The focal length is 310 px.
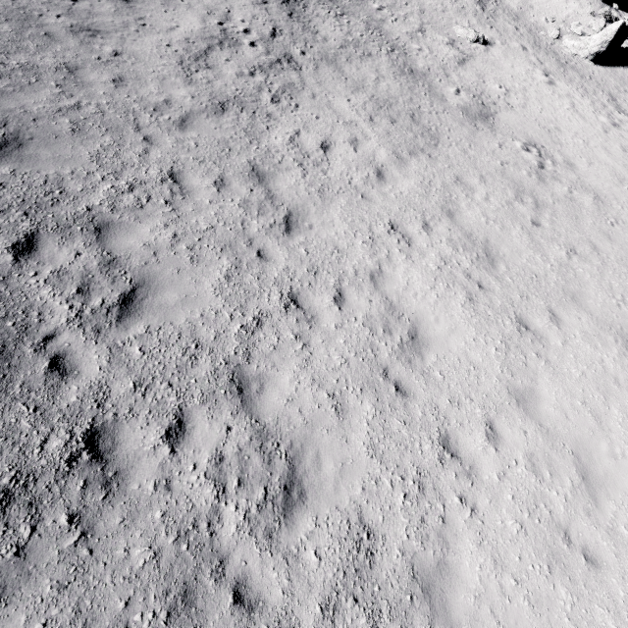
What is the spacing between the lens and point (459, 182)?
11000mm

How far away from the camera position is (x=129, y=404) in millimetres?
4742

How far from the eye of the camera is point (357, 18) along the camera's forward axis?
1714 centimetres

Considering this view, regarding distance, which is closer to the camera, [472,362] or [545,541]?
[545,541]

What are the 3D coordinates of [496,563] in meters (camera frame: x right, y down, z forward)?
(2.97, 4.07, 5.12)

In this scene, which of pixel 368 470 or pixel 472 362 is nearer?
pixel 368 470

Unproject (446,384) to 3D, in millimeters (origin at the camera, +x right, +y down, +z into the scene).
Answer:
(2832, 1494, 6688)

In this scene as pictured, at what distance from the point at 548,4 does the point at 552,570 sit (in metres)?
38.5

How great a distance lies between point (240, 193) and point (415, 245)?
16.0 ft

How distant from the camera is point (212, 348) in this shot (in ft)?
18.4

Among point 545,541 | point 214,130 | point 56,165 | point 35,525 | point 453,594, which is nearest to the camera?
point 35,525

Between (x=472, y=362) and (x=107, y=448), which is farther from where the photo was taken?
(x=472, y=362)

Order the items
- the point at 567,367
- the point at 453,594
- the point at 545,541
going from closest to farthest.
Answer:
the point at 453,594, the point at 545,541, the point at 567,367

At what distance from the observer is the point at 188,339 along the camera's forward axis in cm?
555

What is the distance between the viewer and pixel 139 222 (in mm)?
6406

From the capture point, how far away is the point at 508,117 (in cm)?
1490

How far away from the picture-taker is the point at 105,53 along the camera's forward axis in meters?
8.67

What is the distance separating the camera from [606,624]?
4.98m

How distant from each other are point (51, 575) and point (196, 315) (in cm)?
379

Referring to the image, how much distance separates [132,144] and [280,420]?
7.18 meters

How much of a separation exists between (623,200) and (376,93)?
1083 centimetres

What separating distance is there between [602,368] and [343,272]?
6.80 metres

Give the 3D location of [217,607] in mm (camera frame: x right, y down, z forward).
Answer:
(-1211, 3682, 3934)
